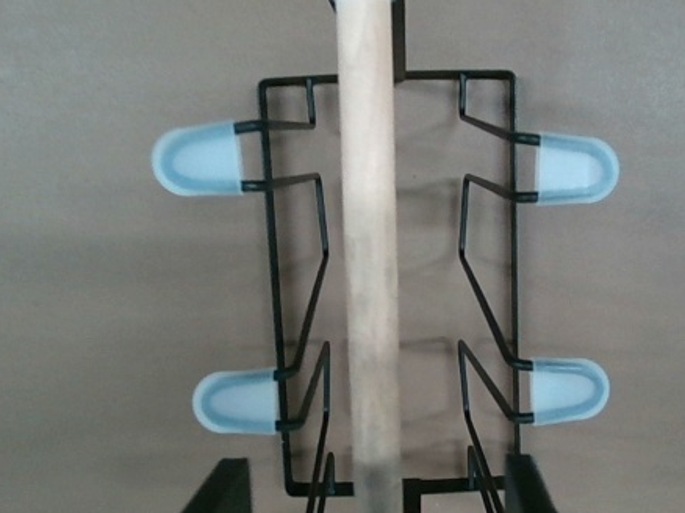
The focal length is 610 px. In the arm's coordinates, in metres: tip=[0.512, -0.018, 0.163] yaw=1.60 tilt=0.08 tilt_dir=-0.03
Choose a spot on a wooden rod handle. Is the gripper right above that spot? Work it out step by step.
Wooden rod handle: at (366, 277)
Where the gripper would land: (378, 481)
Error right in the picture: about 0.000 m
Error up in the picture: about 0.057 m
Picture right, in the arm's axes = (cos(yaw), sin(yaw)) = (cos(1.60), sin(1.60)) = (-0.029, 1.000)
Picture up, in the arm's axes = (-sin(yaw), cos(yaw)) = (-1.000, -0.029)
Move = error right * picture right + error up * picture up = 0.000 * (-0.029, 1.000) + 0.057 * (-1.000, -0.029) = (-0.057, -0.002) m
Target = tip + move = (0.512, -0.018) + (-0.057, -0.002) = (0.455, -0.020) m
Distance to move = sqrt((-0.057)^2 + (-0.002)^2) = 0.057 m
Lined up (within 0.02 m)? 0.057 >= 0.02, so no
